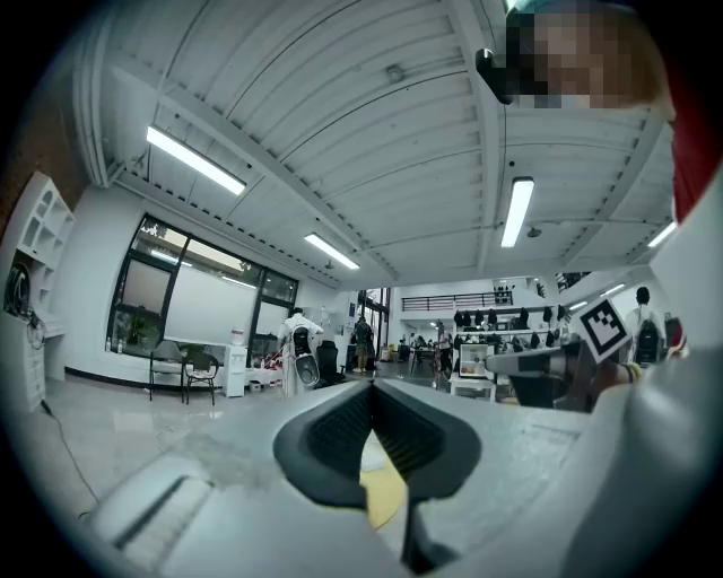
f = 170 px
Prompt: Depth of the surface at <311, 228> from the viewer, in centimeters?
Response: roughly 252.9cm

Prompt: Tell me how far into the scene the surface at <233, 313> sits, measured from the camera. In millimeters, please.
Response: roughly 2756mm

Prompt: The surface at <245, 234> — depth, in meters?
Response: roughly 2.667m

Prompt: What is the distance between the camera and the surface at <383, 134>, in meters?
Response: roughly 1.124m

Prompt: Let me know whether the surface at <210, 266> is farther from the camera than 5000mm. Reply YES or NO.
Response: NO

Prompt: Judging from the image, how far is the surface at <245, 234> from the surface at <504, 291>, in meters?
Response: roughly 8.033m

